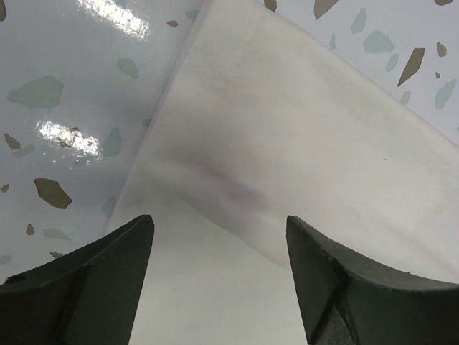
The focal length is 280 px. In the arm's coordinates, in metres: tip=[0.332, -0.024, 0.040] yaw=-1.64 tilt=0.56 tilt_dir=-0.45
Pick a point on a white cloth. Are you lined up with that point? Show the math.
White cloth: at (268, 131)
Where the gripper would land: (209, 198)
Offset right in the image ≈ 0.036 m
Offset up in the image ≈ 0.042 m
Image right, in the arm's axes = (cos(yaw), sin(yaw)) = (cos(-1.64), sin(-1.64)) = (-0.069, -0.998)
Image up, in the arm's axes = (-sin(yaw), cos(yaw)) = (0.998, -0.069)
Move = offset right · image right + offset up · image up = 0.036 · (-0.069, -0.998) + 0.042 · (0.998, -0.069) = (0.039, -0.039) m
Goal = tip + move = (0.332, -0.024) + (0.039, -0.039) = (0.371, -0.063) m
Length of the move = √(0.039² + (-0.039)²) = 0.055 m
Lined up (within 0.02 m)? 0.055 ≥ 0.02, so no
